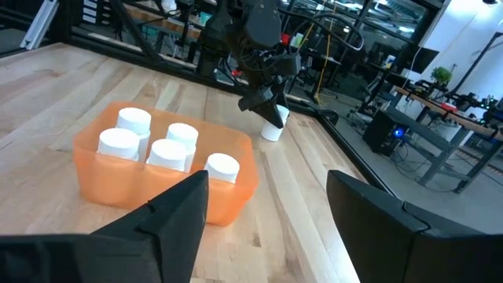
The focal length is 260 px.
Operator question: is the orange basket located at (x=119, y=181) on the right of the gripper? (yes/no)
Answer:
No.
In the approach direction, what's the distance between the fingertips and the orange basket? Round it.
Answer:
Approximately 12 cm.
